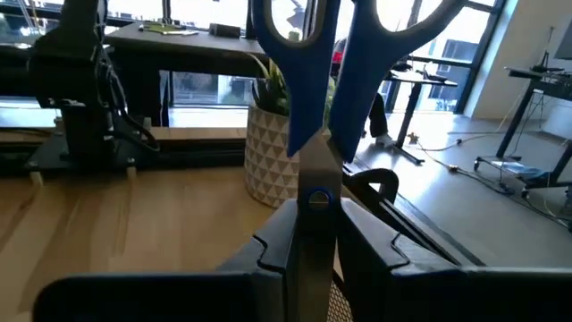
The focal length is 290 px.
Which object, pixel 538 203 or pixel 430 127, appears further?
pixel 430 127

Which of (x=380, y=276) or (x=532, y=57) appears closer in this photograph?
(x=380, y=276)

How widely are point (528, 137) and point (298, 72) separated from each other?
485.0 cm

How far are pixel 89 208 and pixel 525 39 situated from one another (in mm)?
5464

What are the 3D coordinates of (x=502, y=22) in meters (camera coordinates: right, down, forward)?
(2.980, -1.951, 4.066)

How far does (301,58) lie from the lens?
0.290 ft

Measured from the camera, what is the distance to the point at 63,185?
1.180 feet

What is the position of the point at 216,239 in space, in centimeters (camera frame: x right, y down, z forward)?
(-8.1, 8.5, 31.5)

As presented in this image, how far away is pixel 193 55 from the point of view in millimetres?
668

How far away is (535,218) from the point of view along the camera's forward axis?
217.2 centimetres

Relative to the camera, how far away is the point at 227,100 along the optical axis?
350.4cm

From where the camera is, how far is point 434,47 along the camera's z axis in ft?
13.937

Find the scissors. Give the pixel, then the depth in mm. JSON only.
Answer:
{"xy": [313, 80], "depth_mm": 91}

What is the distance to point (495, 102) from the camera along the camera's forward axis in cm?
445.6

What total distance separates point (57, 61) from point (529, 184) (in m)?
3.116

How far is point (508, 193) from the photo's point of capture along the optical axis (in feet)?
8.145

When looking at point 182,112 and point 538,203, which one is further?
point 182,112

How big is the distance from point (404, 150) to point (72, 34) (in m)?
3.124
